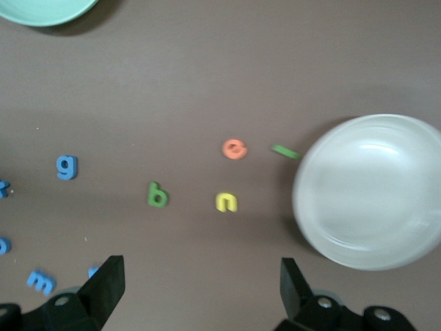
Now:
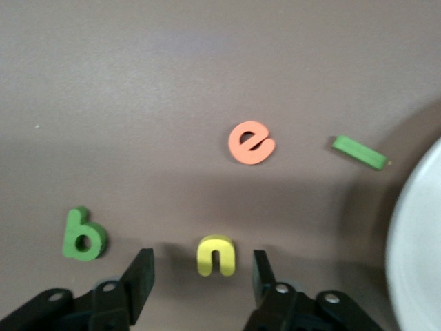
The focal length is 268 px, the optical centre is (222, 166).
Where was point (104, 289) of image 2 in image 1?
on the gripper
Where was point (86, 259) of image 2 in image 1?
[160, 206]
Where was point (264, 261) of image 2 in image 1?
on the gripper
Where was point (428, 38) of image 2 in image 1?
[316, 96]
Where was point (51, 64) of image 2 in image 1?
[138, 114]
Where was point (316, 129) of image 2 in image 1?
[265, 141]
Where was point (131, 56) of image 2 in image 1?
[176, 109]
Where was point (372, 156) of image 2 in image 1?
[291, 153]
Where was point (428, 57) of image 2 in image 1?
[317, 105]
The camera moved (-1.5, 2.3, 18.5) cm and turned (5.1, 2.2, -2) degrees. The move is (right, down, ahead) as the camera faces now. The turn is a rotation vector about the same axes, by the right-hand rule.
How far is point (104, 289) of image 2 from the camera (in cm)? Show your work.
In image 1: it moves with the camera, so can't triangulate
Estimated depth ≈ 11.2 cm
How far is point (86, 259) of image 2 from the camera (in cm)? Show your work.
In image 1: (160, 206)
Lens distortion: small
Corrected for the turn = (160, 206) rotated by (-5.1, -2.2, 2) degrees = (146, 229)
Parallax in x = 146 - 86 = 60 px
Pixels from centre = 146 - 222 = -76 px
Depth = (focal length · move right - pixels from centre · move ahead) / parallax = (268 · (-1.5) - (-76) · 18.5) / 60 = (-402 - (-1406)) / 60 = 1004 / 60 = 16.7 cm
